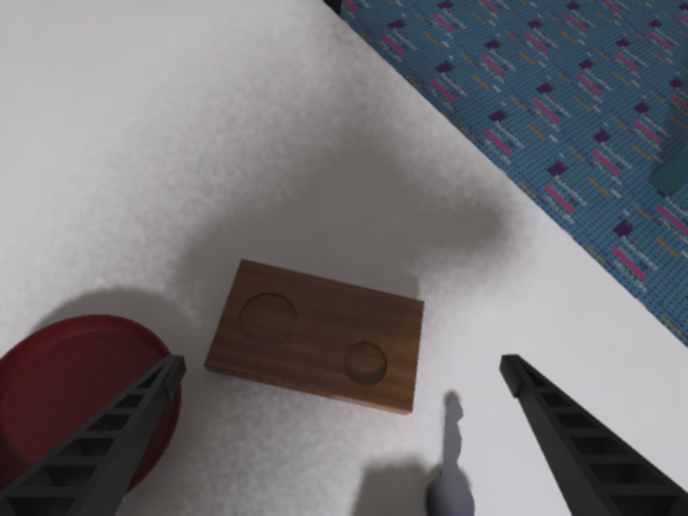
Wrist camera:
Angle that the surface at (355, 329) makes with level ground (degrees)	0 degrees
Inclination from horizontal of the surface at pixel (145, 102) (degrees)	0 degrees
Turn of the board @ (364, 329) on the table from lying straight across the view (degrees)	11 degrees
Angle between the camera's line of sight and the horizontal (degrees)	62 degrees
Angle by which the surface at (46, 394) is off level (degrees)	0 degrees
